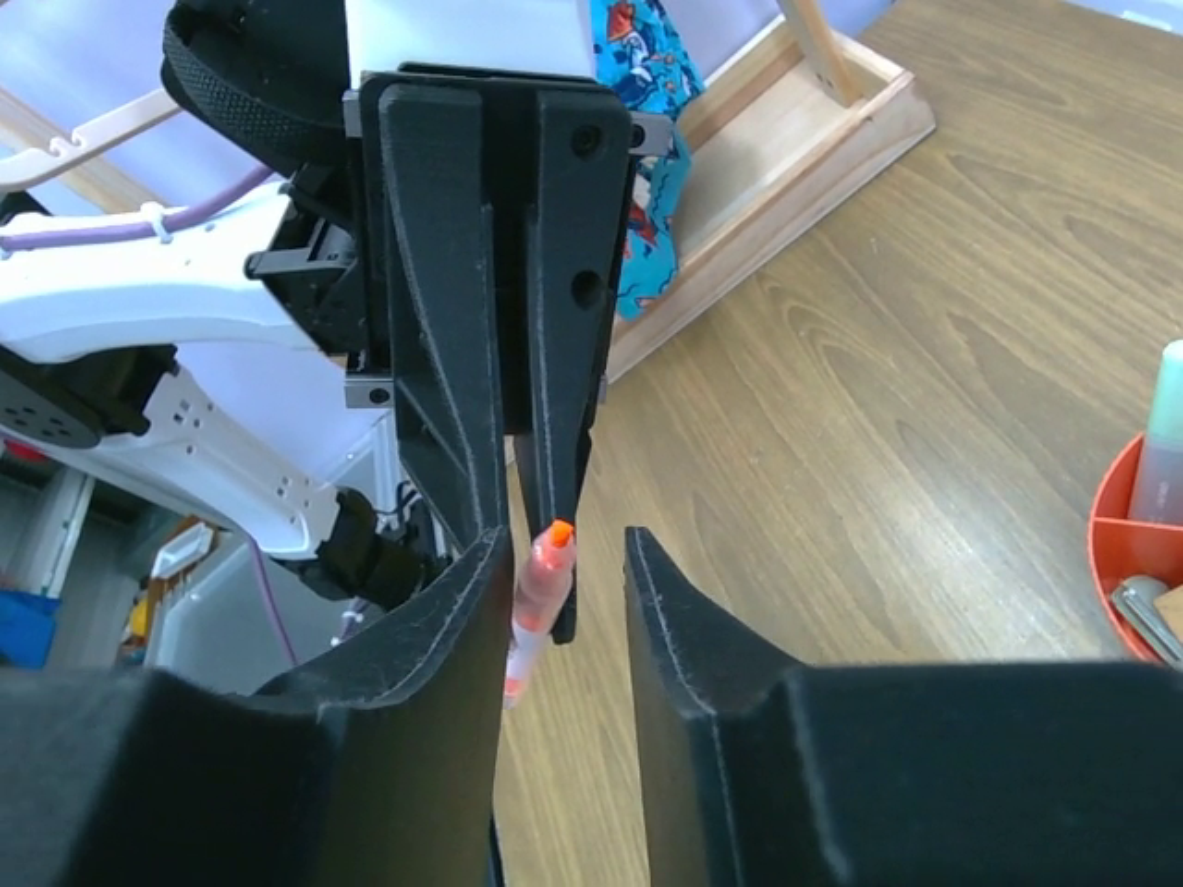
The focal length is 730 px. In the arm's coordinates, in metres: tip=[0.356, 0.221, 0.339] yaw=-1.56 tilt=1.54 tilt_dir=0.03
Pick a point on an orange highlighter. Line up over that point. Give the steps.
Orange highlighter: pixel (548, 573)
Where the gripper would land: (962, 810)
Gap right in the image ≈ -0.009 m
Gap up in the image ≈ -0.002 m
Image right, in the arm's axes = (cos(yaw), sin(yaw)) = (cos(-1.56), sin(-1.56)) = (0.011, -1.000)
Image up, in the arm's axes = (-sin(yaw), cos(yaw)) = (1.000, 0.011)
Move = gap right × image right + gap up × image up = -0.009 × (0.011, -1.000) + (-0.002) × (1.000, 0.011) = (-0.002, 0.009) m
Goal = tip + move = (0.356, 0.221) + (-0.002, 0.009) = (0.354, 0.230) m
Distance to move = √((-0.002)² + 0.009²) = 0.009 m
Already lined up (within 0.02 m)? 0.009 < 0.02, so yes
